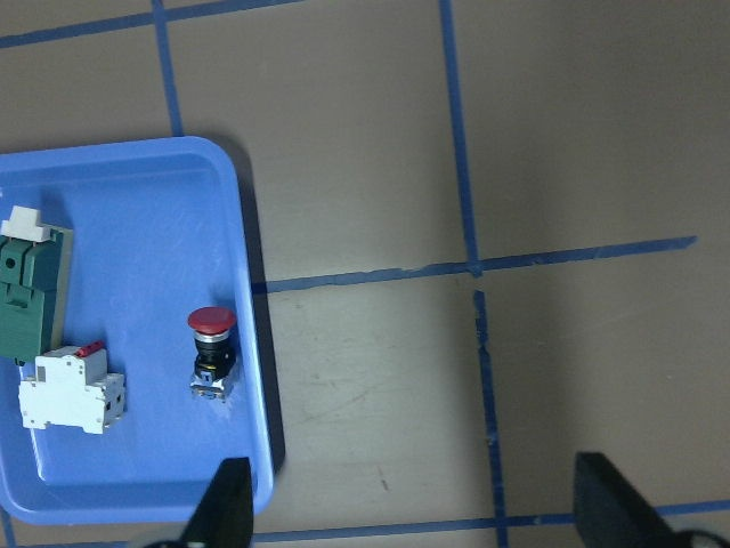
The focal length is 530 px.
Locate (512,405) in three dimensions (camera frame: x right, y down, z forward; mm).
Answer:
(127, 118, 468)

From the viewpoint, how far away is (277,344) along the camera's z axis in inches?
18.62

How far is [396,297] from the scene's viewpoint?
1.510 ft

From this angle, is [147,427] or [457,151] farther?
[147,427]

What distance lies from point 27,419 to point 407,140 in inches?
16.25

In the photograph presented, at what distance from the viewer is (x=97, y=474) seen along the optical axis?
0.501 metres

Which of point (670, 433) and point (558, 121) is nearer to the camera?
point (558, 121)

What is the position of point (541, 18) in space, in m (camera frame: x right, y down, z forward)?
(0.137, -0.203, 0.420)

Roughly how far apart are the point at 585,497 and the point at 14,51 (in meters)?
0.538

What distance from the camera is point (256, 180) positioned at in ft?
1.486

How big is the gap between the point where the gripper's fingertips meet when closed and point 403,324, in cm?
30.4

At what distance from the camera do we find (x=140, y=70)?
1.460ft

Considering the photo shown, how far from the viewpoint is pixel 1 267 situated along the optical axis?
439 mm

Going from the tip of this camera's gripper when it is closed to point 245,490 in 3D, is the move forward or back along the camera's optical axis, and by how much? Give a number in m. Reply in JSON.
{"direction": "back", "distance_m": 0.023}

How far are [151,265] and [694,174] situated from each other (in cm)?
46.7

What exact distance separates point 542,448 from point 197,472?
318mm

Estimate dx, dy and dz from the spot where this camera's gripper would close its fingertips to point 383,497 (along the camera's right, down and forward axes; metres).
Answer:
(0.001, 0.149, 0.328)

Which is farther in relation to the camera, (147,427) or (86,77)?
(147,427)

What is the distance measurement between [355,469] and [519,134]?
33.0cm

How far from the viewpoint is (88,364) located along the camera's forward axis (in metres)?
0.461

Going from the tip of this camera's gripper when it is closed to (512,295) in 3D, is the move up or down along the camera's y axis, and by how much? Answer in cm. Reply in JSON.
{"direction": "up", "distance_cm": 3.9}

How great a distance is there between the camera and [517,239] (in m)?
0.447

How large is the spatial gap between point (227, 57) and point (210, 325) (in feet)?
0.734

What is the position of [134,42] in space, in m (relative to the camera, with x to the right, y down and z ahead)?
(-0.198, -0.193, 0.442)

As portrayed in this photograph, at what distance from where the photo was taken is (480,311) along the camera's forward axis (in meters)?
0.457
